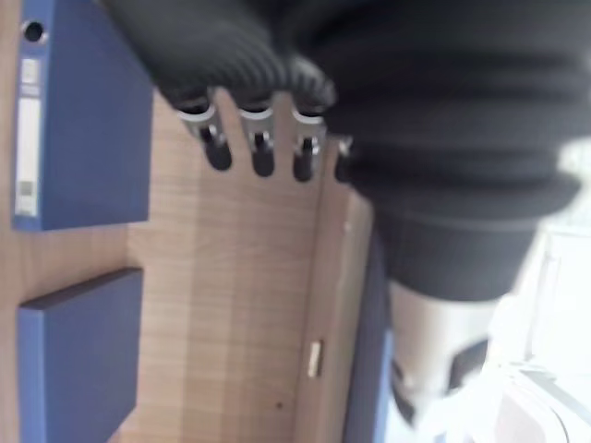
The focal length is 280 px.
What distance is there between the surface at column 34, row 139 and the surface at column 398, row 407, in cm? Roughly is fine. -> Approximately 42 cm.
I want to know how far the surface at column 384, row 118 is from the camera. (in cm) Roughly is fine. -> Around 5 cm.
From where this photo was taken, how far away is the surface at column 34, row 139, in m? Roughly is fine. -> That's 0.31 m.
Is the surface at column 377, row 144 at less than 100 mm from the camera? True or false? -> true
